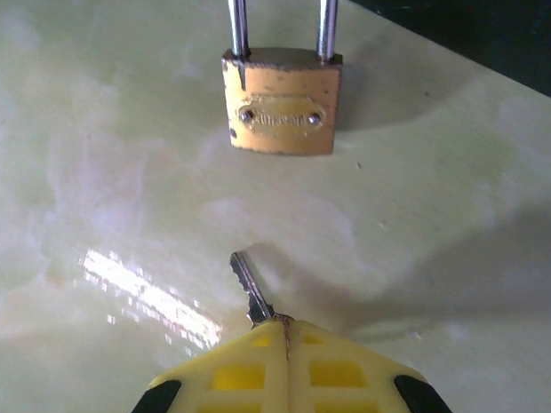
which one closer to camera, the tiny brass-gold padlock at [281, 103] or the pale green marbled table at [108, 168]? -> The tiny brass-gold padlock.
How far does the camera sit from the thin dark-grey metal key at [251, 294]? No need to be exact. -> 10 cm.
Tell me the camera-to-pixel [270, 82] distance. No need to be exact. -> 8 cm.
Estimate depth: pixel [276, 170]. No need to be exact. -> 11 cm.
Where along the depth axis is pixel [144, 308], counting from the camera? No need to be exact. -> 11 cm.
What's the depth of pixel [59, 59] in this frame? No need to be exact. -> 11 cm.
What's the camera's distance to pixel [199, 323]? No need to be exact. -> 11 cm.
